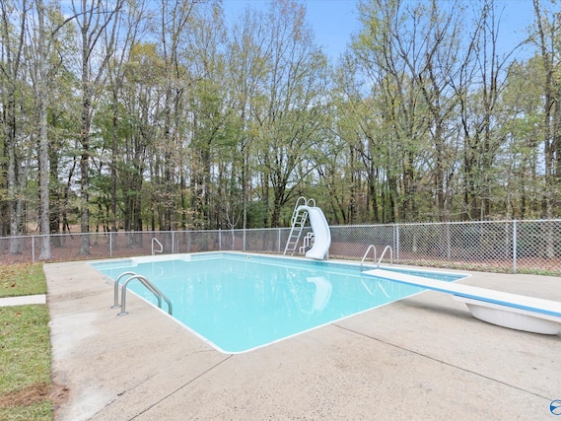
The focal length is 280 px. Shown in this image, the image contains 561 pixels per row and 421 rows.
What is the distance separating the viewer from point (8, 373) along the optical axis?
2202 mm

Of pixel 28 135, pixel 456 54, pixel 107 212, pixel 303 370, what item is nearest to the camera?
pixel 303 370

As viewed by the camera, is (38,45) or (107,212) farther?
(107,212)

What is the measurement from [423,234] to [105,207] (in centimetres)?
2006

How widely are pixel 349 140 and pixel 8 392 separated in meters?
13.0

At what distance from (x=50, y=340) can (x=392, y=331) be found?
339 cm

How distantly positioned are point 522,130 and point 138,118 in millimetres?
16122

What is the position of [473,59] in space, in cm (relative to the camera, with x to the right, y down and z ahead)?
(655, -510, 926)

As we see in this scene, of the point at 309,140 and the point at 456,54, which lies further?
the point at 309,140

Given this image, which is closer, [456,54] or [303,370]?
[303,370]

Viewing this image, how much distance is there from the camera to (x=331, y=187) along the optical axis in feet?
55.5

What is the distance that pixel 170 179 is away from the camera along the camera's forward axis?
13.6 metres

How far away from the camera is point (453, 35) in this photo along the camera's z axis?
9.46 meters

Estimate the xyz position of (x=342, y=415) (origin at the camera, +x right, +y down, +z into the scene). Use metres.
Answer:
(0.35, 1.15, 1.57)

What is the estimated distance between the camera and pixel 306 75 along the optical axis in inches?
537

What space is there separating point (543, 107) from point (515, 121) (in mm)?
1361

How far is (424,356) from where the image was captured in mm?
2263

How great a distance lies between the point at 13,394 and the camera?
1909 mm

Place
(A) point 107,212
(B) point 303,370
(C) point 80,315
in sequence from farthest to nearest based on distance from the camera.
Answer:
(A) point 107,212 → (C) point 80,315 → (B) point 303,370

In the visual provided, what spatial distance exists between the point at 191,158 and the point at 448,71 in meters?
10.5

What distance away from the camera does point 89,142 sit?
12309 mm

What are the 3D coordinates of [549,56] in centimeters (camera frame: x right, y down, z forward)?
(766, -437, 767)

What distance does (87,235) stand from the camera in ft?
36.7
